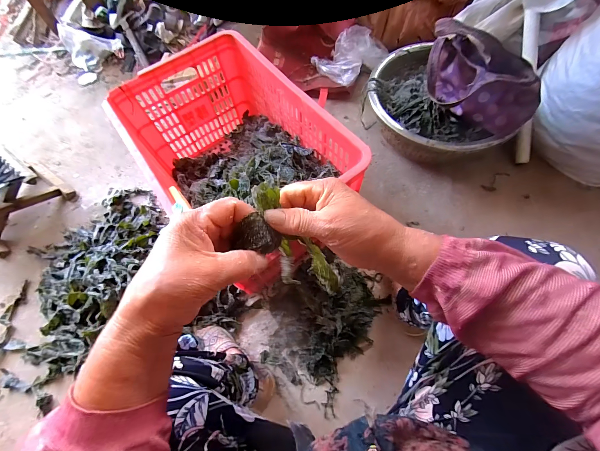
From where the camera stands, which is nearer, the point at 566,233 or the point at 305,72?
the point at 566,233

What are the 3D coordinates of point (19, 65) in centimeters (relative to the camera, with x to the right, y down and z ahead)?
(-122.1, -69.3, 115.1)

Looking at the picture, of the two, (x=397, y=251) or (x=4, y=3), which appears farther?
(x=4, y=3)

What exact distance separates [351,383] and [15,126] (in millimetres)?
1482

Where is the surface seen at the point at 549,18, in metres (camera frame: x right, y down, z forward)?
(0.700, -0.579, 0.742)

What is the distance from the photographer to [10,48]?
47.70 inches

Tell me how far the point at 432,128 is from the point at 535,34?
0.37 metres

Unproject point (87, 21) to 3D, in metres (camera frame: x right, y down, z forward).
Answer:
(-0.991, -0.953, 1.237)

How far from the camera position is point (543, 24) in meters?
0.76

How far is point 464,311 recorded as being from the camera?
0.644 ft

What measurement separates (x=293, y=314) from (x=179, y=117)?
0.61 m

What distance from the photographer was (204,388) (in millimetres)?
302

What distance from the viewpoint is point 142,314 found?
165 millimetres

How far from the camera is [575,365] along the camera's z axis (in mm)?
175

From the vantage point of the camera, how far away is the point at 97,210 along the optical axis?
0.81m

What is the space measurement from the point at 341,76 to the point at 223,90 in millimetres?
411

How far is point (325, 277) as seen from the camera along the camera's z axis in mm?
327

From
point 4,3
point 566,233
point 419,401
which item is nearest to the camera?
point 419,401

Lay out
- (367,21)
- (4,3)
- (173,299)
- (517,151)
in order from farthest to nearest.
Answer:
(4,3) → (367,21) → (517,151) → (173,299)

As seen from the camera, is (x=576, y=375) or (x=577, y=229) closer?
(x=576, y=375)

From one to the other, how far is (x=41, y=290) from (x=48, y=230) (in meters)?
0.22

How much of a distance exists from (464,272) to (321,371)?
495 mm

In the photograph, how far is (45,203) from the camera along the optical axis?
0.82 m
